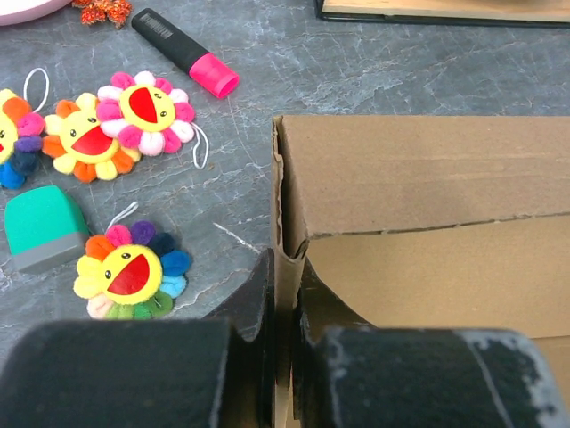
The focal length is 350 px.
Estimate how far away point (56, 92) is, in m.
0.279
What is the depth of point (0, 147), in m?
0.239
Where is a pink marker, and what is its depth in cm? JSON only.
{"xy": [166, 37], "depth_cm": 28.8}
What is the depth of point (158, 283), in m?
0.234
